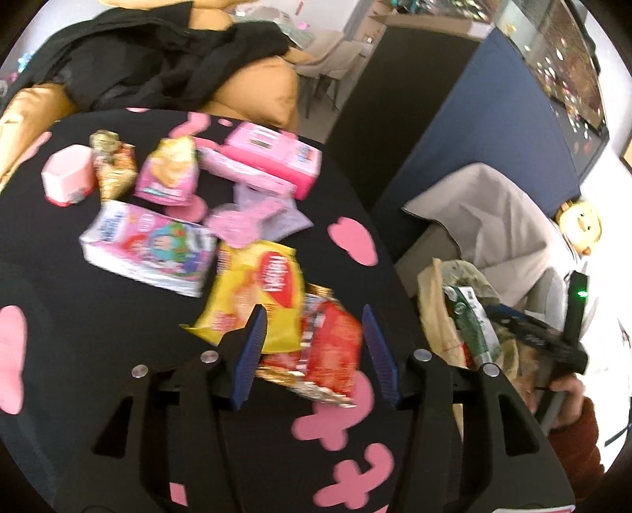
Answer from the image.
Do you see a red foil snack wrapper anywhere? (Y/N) Y
